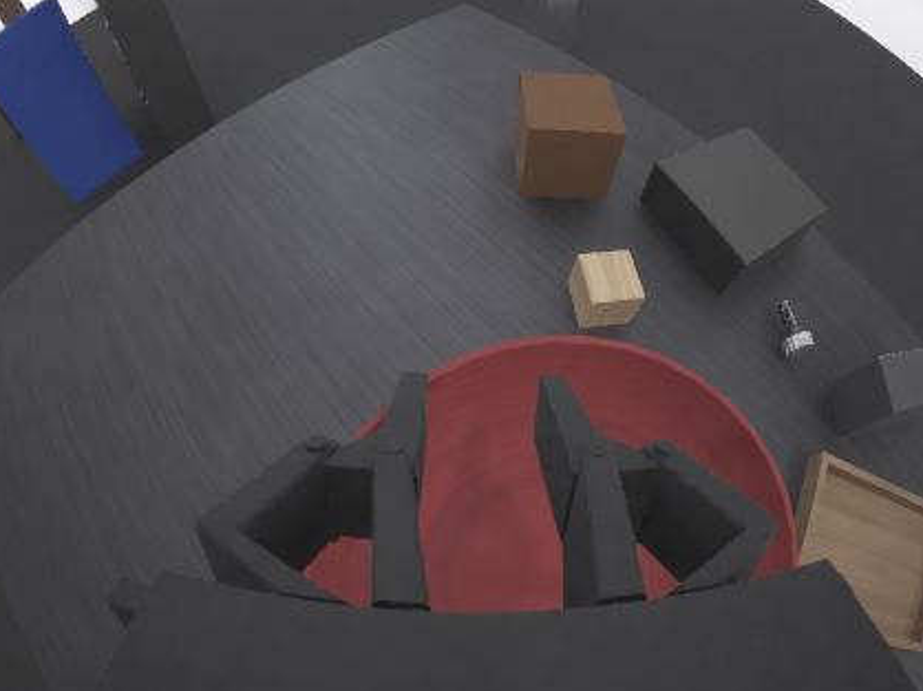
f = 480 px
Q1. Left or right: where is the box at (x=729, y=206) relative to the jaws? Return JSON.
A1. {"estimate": "right"}

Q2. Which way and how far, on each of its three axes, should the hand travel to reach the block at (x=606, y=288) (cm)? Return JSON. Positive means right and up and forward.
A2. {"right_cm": 6.2, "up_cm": 0.8, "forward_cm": 9.1}

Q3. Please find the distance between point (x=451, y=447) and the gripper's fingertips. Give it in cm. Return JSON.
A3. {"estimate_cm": 6.8}

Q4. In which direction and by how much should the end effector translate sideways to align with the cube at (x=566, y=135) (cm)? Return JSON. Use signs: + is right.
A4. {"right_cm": 5.0}

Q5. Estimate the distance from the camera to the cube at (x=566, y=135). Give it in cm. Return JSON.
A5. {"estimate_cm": 23.2}

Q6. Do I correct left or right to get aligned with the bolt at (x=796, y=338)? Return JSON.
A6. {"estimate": "right"}

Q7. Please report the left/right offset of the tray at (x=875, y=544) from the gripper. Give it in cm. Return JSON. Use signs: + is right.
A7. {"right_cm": 22.2}

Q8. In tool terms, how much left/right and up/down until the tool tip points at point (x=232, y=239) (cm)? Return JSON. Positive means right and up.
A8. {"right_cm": -14.0, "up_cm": 2.1}

